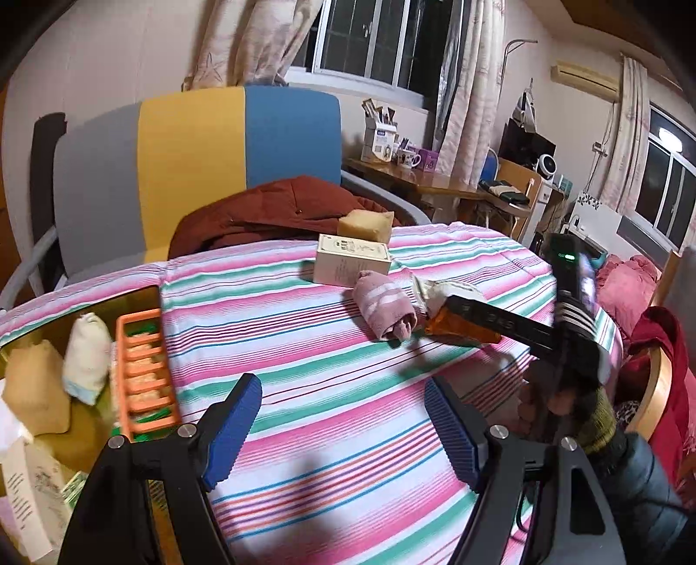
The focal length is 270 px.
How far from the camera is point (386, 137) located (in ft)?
3.542

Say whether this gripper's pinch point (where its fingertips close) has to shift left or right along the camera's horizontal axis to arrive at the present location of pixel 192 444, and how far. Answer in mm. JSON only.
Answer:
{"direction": "left", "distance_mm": 45}

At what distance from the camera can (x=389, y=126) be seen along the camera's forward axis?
3.454 ft

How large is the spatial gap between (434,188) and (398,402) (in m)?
0.923

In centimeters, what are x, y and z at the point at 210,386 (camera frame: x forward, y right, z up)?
(20.3, -11.4, -7.2)

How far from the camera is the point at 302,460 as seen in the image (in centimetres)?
16.9

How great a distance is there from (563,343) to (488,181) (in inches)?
72.34

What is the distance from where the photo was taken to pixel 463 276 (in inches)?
16.97

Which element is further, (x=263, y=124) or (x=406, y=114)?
(x=406, y=114)

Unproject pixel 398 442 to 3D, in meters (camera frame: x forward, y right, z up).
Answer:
(0.190, 0.045, -0.111)

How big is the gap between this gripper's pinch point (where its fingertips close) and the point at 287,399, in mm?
101

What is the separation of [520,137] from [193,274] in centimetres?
257.6

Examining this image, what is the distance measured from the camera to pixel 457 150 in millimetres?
1333

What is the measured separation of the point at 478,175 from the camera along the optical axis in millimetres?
1411

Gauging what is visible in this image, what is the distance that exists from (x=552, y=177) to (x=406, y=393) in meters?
2.624

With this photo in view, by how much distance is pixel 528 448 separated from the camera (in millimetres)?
61

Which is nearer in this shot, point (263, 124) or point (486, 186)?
point (263, 124)

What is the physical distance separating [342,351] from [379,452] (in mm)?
111

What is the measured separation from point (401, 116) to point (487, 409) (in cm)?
152.7

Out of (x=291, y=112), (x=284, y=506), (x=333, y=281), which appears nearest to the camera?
(x=284, y=506)

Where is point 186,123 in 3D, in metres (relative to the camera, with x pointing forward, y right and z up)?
(0.595, -0.495, 0.570)

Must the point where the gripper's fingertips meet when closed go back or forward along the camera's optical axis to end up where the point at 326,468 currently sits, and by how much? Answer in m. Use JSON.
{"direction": "forward", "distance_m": 0.035}

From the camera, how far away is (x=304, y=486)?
15.2 centimetres

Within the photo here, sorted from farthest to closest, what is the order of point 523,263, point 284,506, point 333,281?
point 523,263 > point 333,281 > point 284,506

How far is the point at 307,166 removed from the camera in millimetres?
865

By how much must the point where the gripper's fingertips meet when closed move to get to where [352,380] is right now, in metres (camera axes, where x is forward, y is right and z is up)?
(0.106, 0.009, -0.035)

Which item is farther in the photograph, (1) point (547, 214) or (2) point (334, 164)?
(1) point (547, 214)
